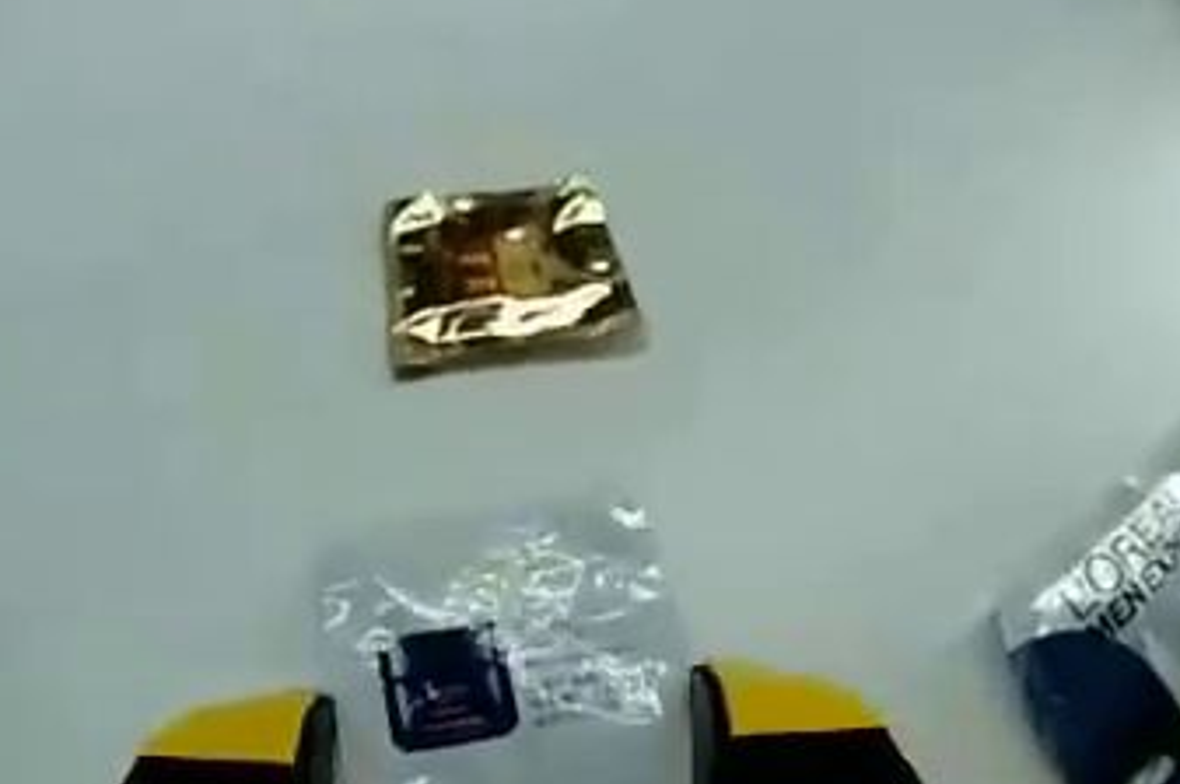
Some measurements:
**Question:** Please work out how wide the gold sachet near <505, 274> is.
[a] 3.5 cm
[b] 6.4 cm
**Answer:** b

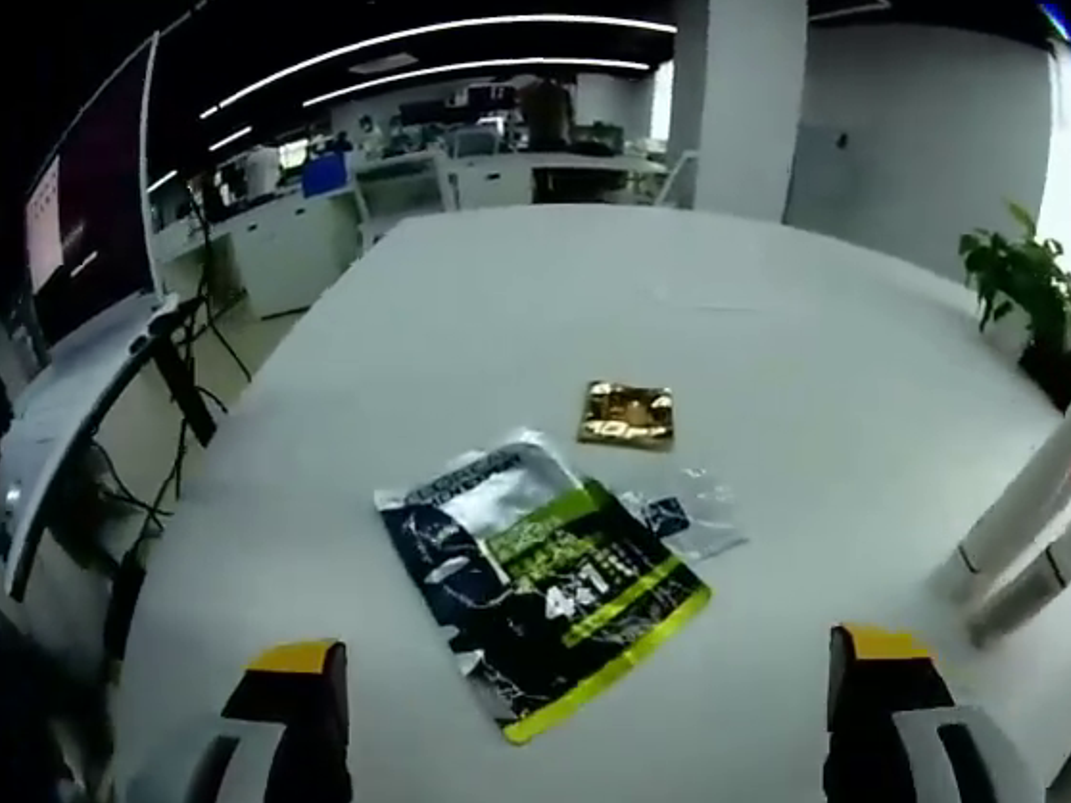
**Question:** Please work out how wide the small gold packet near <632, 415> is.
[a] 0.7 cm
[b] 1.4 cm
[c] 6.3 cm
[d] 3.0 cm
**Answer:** c

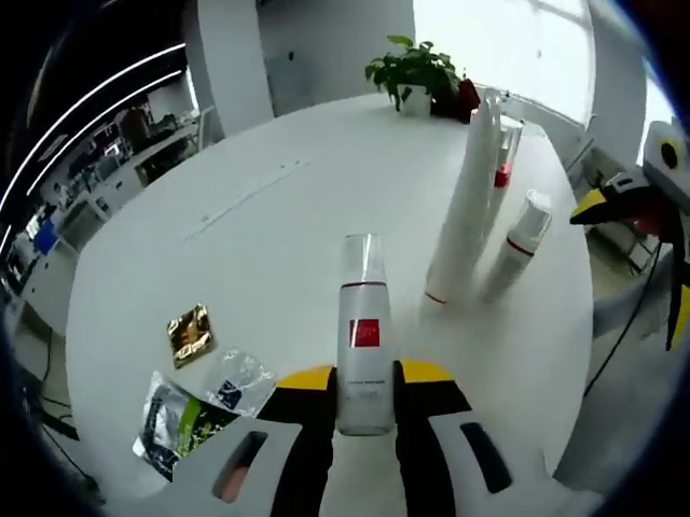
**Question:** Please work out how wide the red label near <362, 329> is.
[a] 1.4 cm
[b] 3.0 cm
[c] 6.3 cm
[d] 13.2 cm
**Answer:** a

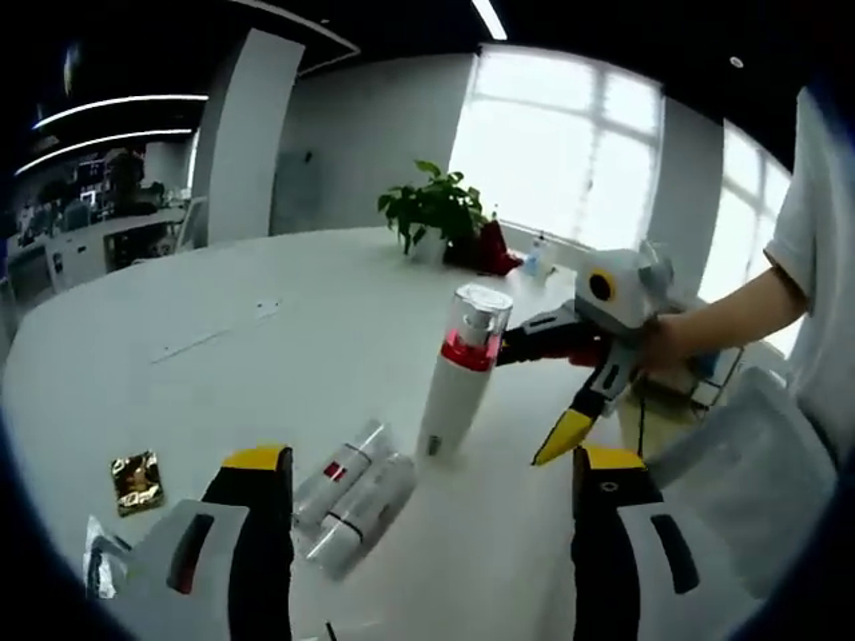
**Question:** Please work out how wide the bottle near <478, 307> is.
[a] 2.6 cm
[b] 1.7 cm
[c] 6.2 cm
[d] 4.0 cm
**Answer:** d

